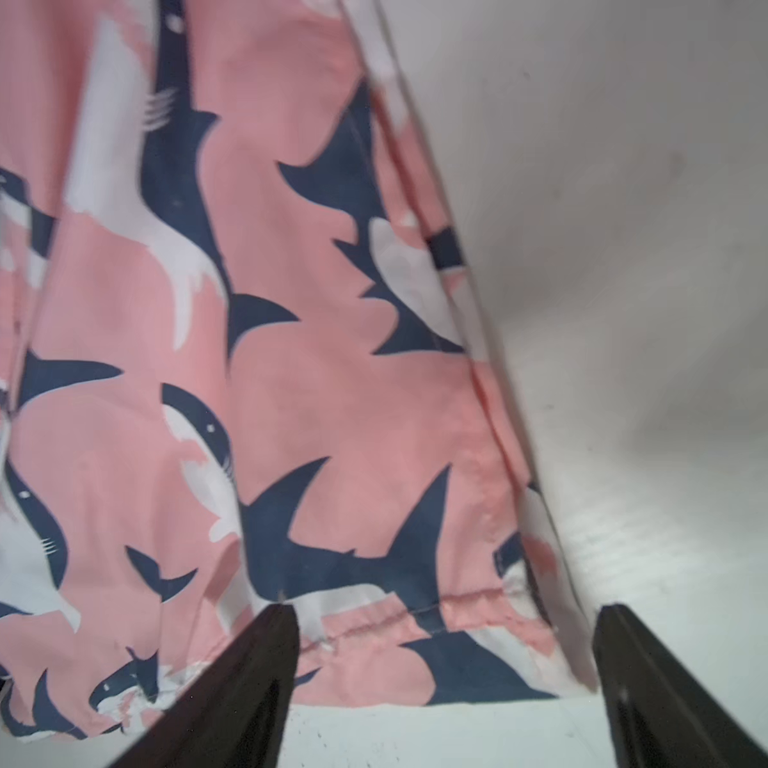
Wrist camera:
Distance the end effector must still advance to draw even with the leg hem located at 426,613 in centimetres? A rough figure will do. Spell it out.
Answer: four centimetres
